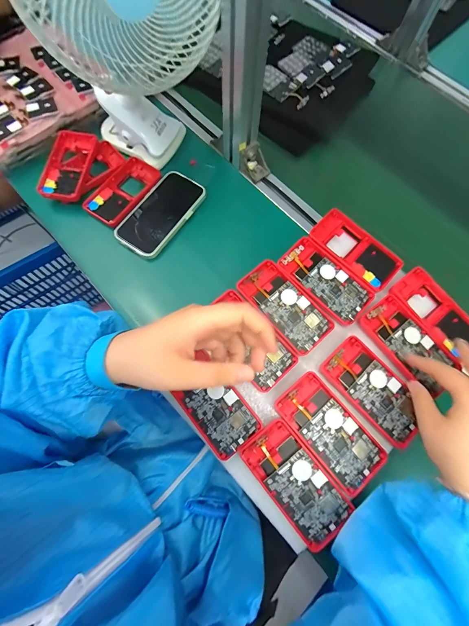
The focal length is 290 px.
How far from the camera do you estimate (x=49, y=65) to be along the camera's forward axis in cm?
53.2

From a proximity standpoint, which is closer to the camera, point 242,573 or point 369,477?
point 369,477

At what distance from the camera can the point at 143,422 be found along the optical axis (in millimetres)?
441

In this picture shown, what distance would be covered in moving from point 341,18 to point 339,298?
73.8 centimetres

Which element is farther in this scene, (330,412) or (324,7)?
(324,7)

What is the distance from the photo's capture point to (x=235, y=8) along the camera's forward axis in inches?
12.09

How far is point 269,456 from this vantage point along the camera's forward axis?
314 millimetres

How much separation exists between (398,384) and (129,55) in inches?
19.11

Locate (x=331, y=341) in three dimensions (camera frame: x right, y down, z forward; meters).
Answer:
(0.118, 0.035, 0.353)

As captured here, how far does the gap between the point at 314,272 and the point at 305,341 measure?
96 mm

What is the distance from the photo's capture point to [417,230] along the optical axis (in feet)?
2.08

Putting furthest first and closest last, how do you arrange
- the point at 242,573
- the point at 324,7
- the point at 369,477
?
1. the point at 324,7
2. the point at 242,573
3. the point at 369,477

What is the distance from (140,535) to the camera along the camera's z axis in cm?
25.0

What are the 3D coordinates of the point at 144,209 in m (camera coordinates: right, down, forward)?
(-0.190, -0.218, 0.611)

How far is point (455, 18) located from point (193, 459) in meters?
1.05

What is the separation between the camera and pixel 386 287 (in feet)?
1.24

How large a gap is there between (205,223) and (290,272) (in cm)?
19.7

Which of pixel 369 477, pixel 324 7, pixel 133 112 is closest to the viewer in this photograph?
pixel 369 477

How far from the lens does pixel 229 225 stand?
20.96 inches

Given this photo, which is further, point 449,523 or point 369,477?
point 369,477

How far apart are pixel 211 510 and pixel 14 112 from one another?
2.204 feet

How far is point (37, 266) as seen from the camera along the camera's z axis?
0.83m

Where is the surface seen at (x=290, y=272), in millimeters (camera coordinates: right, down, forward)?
(74, -54, 382)
